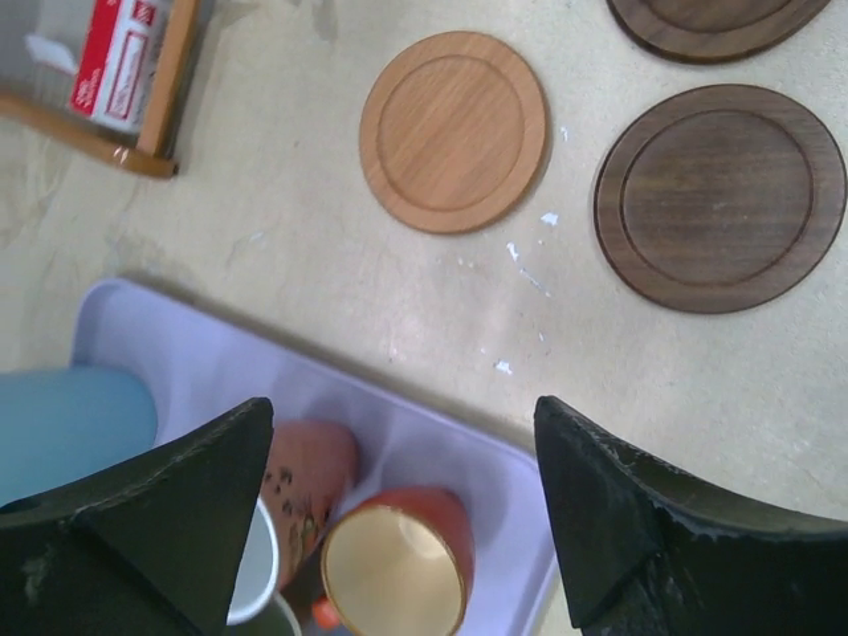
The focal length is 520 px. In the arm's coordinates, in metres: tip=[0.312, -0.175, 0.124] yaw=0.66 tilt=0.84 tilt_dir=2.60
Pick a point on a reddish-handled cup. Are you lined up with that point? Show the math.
Reddish-handled cup: at (399, 555)
Spot straight below the gripper: (493, 361)
Gap right in the image ≈ -0.042 m
Gap up in the image ≈ -0.097 m
Image right, in the arm's axes = (cos(yaw), sin(yaw)) = (cos(0.66), sin(0.66)) = (0.790, 0.613)
Image up, in the arm's axes = (-sin(yaw), cos(yaw)) = (-0.613, 0.790)
Move = gap right * image right + gap up * image up = -0.042 * (0.790, 0.613) + (-0.097) * (-0.613, 0.790) = (0.026, -0.102) m
Goal = tip + move = (0.312, -0.175) + (0.026, -0.102) = (0.338, -0.277) m
Distance to move = sqrt(0.026^2 + (-0.102)^2) = 0.105 m
Lined up (within 0.02 m)? 0.105 >= 0.02, so no
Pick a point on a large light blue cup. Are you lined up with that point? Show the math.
Large light blue cup: at (72, 423)
Spot straight below the gripper: (493, 361)
Gap right in the image ≈ -0.201 m
Gap up in the image ≈ -0.034 m
Image right, in the arm's axes = (cos(yaw), sin(yaw)) = (cos(0.66), sin(0.66)) = (0.790, 0.613)
Image up, in the arm's axes = (-sin(yaw), cos(yaw)) = (-0.613, 0.790)
Move = gap right * image right + gap up * image up = -0.201 * (0.790, 0.613) + (-0.034) * (-0.613, 0.790) = (-0.138, -0.150) m
Goal = tip + move = (0.312, -0.175) + (-0.138, -0.150) = (0.174, -0.325) m
Distance to move = sqrt((-0.138)^2 + (-0.150)^2) = 0.204 m
Lined up (within 0.02 m)? 0.204 >= 0.02, so no
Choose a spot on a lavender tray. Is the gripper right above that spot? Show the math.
Lavender tray: at (202, 365)
Spot straight below the gripper: (493, 361)
Gap right in the image ≈ -0.171 m
Gap up in the image ≈ -0.010 m
Image right, in the arm's axes = (cos(yaw), sin(yaw)) = (cos(0.66), sin(0.66)) = (0.790, 0.613)
Image up, in the arm's axes = (-sin(yaw), cos(yaw)) = (-0.613, 0.790)
Move = gap right * image right + gap up * image up = -0.171 * (0.790, 0.613) + (-0.010) * (-0.613, 0.790) = (-0.129, -0.113) m
Goal = tip + move = (0.312, -0.175) + (-0.129, -0.113) = (0.183, -0.288) m
Distance to move = sqrt((-0.129)^2 + (-0.113)^2) = 0.171 m
Lined up (within 0.02 m)? 0.171 >= 0.02, so no
